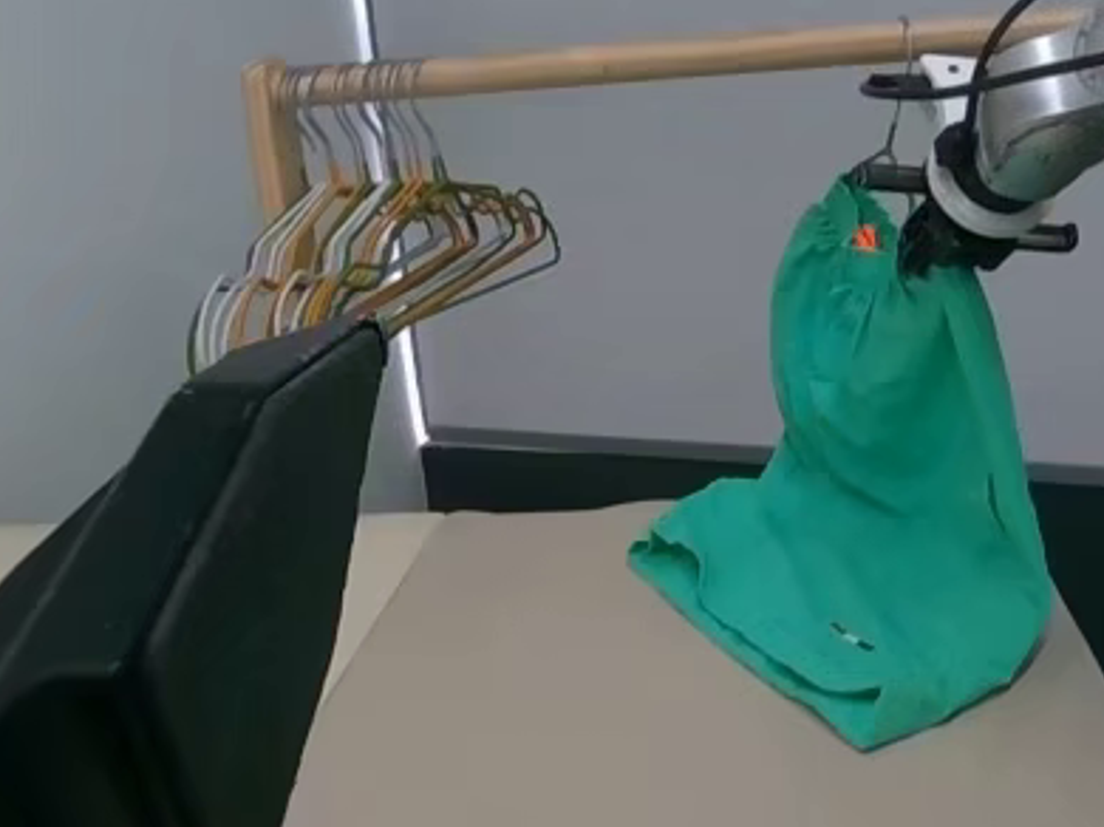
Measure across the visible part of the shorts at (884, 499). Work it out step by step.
Real size ≈ 23.3 cm
Endpoints: (785, 693), (986, 300)
Size in the image = √((986 − 785)² + (693 − 300)²) = 441 px
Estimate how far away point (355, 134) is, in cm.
79.8
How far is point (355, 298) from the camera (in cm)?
73.4
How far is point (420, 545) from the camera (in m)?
0.746
